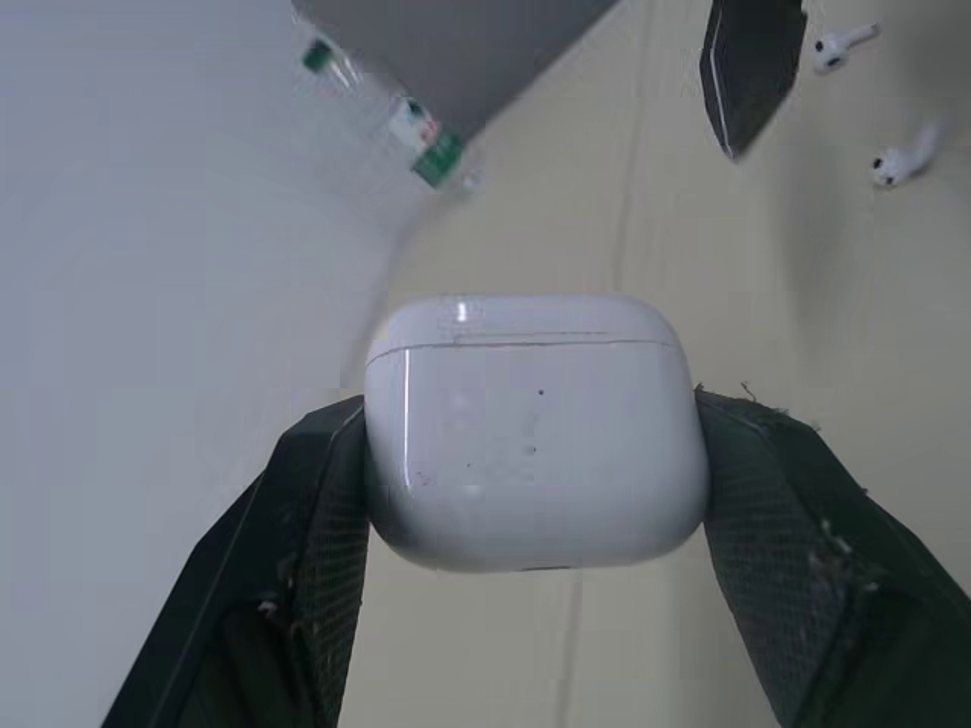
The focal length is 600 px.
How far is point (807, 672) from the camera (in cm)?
6.4
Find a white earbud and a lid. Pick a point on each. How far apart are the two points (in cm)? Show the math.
White earbud: pixel (895, 166), depth ≈ 23.9 cm
Lid: pixel (446, 319), depth ≈ 9.2 cm
Gap across the image ≈ 18.7 cm
Depth gap = 23.9 − 9.2 = 14.7 cm
Distance = √(gap across the image² + depth gap²) = √(18.7² + 14.7²) = 23.8 cm
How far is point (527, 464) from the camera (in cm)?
8.3
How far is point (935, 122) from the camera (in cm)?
23.7
